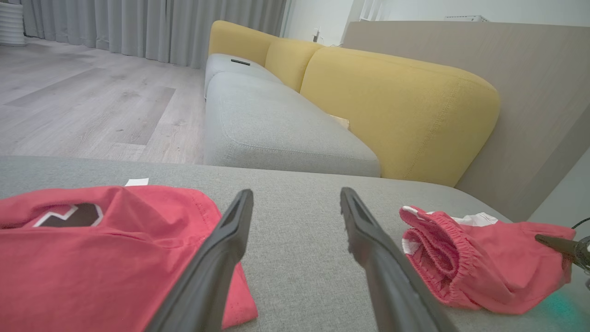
Who's closer to the camera, the point at column 153, row 237 or the yellow backrest at column 392, row 106? Answer: the point at column 153, row 237
Find the distance between the yellow backrest at column 392, row 106 and the point at column 327, row 200. Answer in cm. Roughly is fine. Answer: 63 cm
quick check: the point at column 327, row 200 or the point at column 101, row 70 closer to cam? Answer: the point at column 327, row 200
The point at column 491, row 163 is how far from the point at column 336, row 163? Answer in cm. Roughly is fine. Answer: 58 cm
Measure how far the point at column 102, row 35 and the point at column 153, row 237 are from each other. Answer in cm. Roughly is fine. Answer: 382 cm
